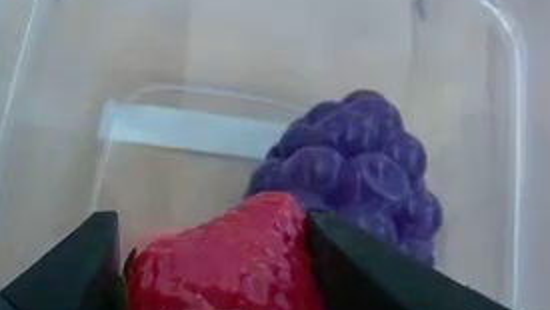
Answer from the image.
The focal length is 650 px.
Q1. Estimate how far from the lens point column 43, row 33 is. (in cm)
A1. 19.3 centimeters

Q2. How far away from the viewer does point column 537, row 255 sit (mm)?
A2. 208 millimeters

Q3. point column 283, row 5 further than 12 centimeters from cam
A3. Yes

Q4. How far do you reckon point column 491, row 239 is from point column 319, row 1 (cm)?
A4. 8.9 centimeters

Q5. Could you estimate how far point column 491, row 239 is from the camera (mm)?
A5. 206 millimeters

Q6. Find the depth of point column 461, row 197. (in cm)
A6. 20.7 centimeters

